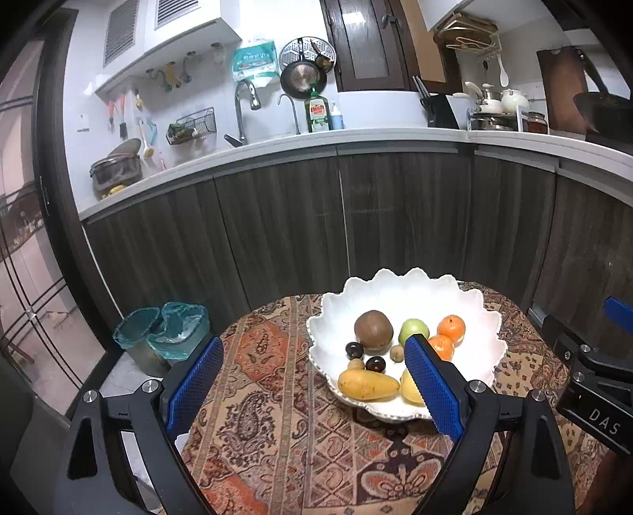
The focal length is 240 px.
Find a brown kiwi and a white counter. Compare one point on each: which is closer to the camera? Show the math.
Brown kiwi: pixel (373, 330), depth ≈ 32.8 cm
White counter: pixel (277, 147), depth ≈ 63.6 cm
Depths: 32.8 < 63.6
Answer: brown kiwi
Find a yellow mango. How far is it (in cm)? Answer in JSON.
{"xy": [368, 384], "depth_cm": 24.7}
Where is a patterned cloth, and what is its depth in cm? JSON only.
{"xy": [277, 396], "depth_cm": 30.0}
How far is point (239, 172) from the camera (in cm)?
69.1
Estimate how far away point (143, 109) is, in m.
0.930
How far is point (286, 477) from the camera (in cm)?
19.3
